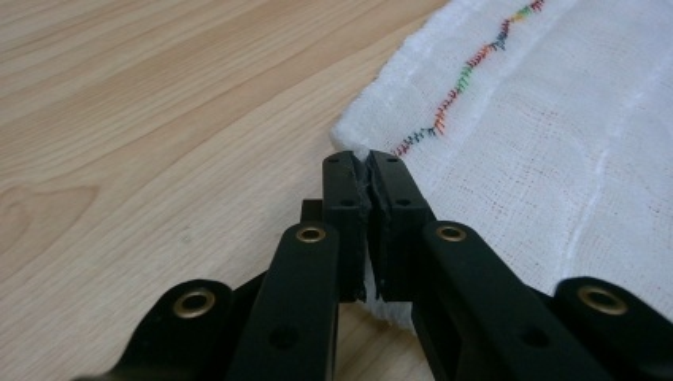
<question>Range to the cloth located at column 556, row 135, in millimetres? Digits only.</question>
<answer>130</answer>
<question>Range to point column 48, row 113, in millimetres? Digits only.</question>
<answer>120</answer>
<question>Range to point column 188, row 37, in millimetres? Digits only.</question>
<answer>141</answer>
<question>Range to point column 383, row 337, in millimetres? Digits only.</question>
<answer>94</answer>
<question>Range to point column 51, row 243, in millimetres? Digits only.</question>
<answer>100</answer>
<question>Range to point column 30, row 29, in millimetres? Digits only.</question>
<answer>136</answer>
